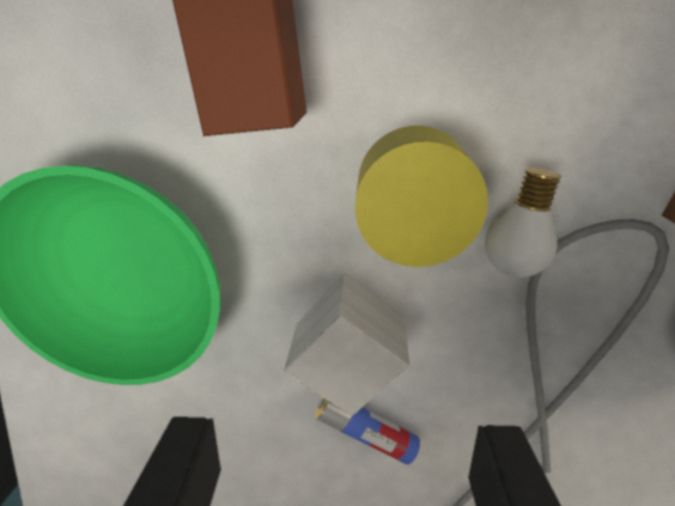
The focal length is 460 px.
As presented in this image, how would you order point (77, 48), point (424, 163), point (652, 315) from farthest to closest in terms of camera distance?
1. point (652, 315)
2. point (77, 48)
3. point (424, 163)

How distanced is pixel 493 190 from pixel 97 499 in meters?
0.272

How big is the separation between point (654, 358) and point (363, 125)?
15.8cm

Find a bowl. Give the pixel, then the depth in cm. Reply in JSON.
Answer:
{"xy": [97, 274], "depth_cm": 19.3}

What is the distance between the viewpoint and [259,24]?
12.4 centimetres

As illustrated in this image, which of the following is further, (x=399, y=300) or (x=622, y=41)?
(x=399, y=300)

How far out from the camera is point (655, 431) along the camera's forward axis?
21.1 cm

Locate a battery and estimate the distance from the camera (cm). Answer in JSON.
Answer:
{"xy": [371, 431], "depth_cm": 20.7}

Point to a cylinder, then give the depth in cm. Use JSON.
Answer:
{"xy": [419, 197], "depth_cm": 14.3}

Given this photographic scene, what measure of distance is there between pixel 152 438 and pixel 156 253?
0.111 meters

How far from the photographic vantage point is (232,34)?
125 mm

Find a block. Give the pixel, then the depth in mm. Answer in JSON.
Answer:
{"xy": [239, 50], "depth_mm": 127}

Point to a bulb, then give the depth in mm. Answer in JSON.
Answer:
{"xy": [525, 227], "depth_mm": 154}

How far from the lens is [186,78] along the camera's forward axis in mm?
161

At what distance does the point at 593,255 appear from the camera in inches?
7.00

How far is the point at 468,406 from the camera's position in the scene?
21.3 cm

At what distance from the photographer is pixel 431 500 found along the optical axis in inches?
9.51

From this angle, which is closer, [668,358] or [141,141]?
[141,141]

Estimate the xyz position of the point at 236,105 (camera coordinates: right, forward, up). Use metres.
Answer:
(-0.029, 0.133, 0.042)

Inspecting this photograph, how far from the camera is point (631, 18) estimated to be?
14.4 centimetres

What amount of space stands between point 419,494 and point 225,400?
0.114 m

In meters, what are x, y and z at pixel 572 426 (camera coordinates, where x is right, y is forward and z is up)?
(0.110, 0.214, -0.081)
